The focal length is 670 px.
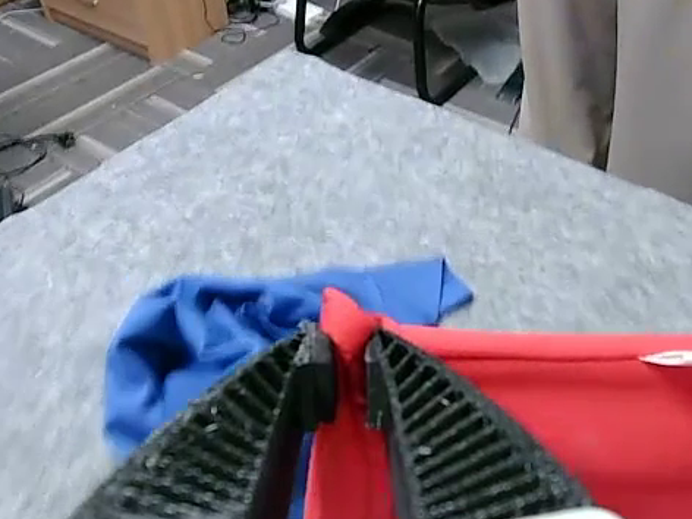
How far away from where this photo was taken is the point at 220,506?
0.280ft

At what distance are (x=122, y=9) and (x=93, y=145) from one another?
0.459 m

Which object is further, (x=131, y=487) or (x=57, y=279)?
(x=57, y=279)

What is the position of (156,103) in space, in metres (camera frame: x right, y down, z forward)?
(-0.486, -0.400, 1.713)

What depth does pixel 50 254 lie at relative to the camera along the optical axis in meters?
0.504

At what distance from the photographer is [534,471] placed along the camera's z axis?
88mm

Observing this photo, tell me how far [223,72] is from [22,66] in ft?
1.975

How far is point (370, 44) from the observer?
1855 millimetres

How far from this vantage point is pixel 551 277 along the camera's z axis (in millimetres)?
424

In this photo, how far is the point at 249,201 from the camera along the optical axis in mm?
516

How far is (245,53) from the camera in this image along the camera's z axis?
6.020 feet

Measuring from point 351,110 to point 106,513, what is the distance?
516mm

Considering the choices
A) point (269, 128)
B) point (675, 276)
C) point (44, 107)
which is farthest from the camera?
point (44, 107)

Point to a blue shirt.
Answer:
[197,329]

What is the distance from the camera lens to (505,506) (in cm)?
8.3

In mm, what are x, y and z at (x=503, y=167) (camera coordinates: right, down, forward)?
(120, -70, 501)

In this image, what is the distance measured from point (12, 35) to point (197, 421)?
7.502 feet

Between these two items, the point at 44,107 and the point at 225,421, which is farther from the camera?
the point at 44,107
